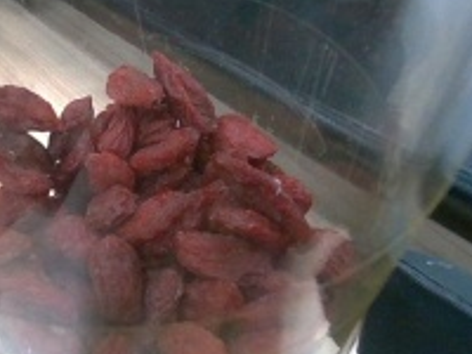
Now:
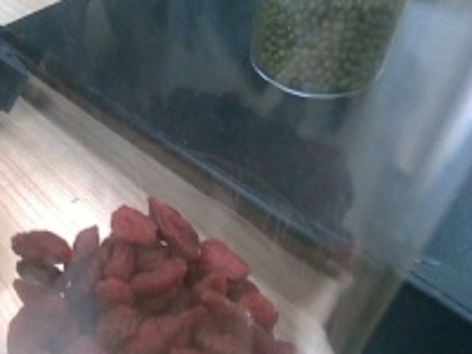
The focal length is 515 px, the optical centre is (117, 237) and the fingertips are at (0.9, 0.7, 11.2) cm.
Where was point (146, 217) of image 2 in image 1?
[150, 77]
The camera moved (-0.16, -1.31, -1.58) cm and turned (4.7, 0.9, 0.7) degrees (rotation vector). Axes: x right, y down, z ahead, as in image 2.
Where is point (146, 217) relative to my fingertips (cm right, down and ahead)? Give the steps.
Same point in image 1: (150, 77)
Lens distortion: small
Without the rotation = (150, 77) rotated by (-4.7, -0.9, -0.7) degrees = (140, 122)
Disparity in y = 122 - 217 = -95 px
Pixels from centre = 122 - 237 = -115 px
Depth = (focal length * move down - pixels from centre * move ahead) / disparity = (515 * (-1.31) - (-115) * (-1.58)) / (-95) = (-674.65 - 181.7) / (-95) = -856.35 / (-95) = 9.0 cm
Right of the camera = (x - centre x) * depth / focal length = (146 - 117) * 9.0 / 515 = 0.5 cm
Down from the camera = (y - centre y) * depth / focal length = (217 - 237) * 9.0 / 515 = -0.3 cm
Offset = (right, down, depth) - fingertips = (0.5, -0.3, 9.0) - (0.9, 0.7, 11.2) = (-0.4, -1.0, -2.2) cm
Between the fingers? maybe
